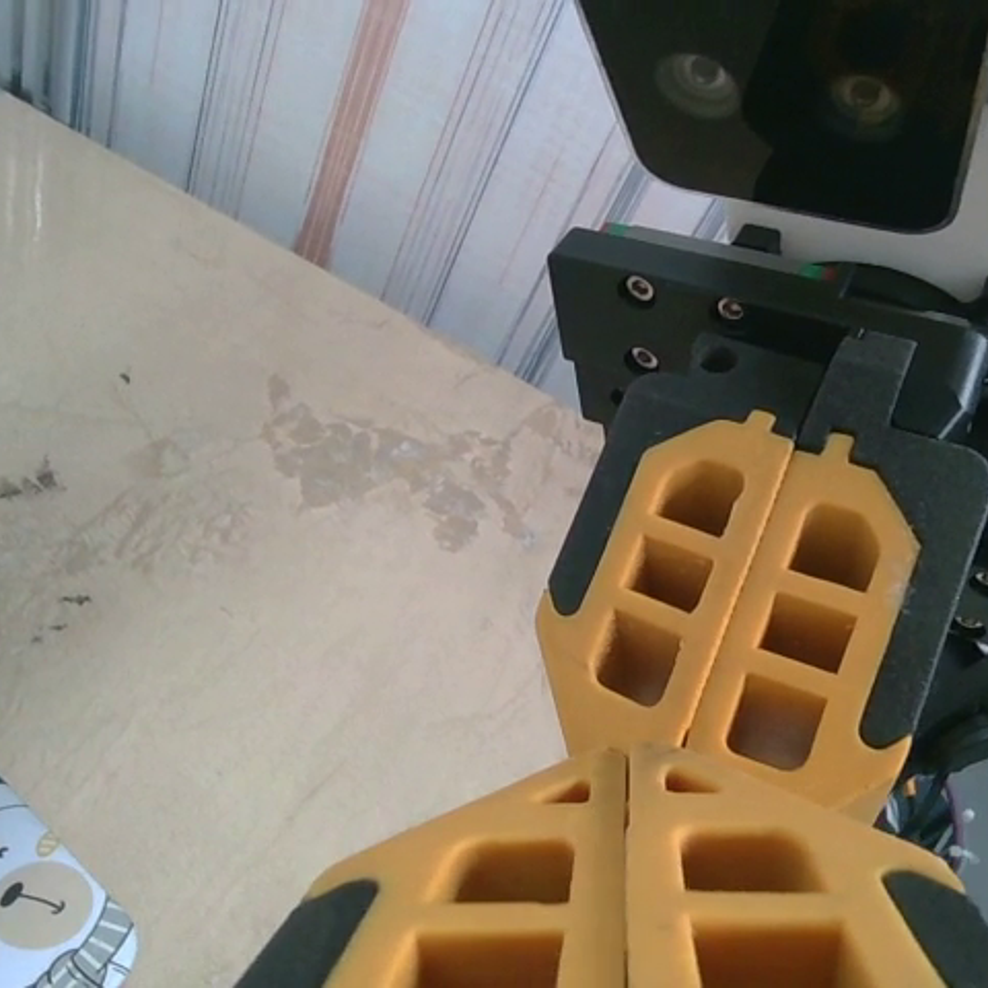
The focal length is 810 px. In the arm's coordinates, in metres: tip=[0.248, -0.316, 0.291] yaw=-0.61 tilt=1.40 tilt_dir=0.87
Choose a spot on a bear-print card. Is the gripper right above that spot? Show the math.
Bear-print card: at (44, 927)
Going straight down, the gripper lands: below the image
Error right in the image ≈ -0.077 m
Error up in the image ≈ 0.046 m
Image right, in the arm's axes = (cos(yaw), sin(yaw)) = (cos(-0.61), sin(-0.61)) = (0.820, -0.573)
Image up, in the arm's axes = (-sin(yaw), cos(yaw)) = (0.573, 0.820)
Move = error right * image right + error up * image up = -0.077 * (0.820, -0.573) + 0.046 * (0.573, 0.820) = (-0.037, 0.082) m
New position = tip + move = (0.248, -0.316) + (-0.037, 0.082) = (0.211, -0.234) m
Distance to move = sqrt((-0.037)^2 + 0.082^2) = 0.090 m
Lined up (within 0.02 m)? 0.090 >= 0.02, so no
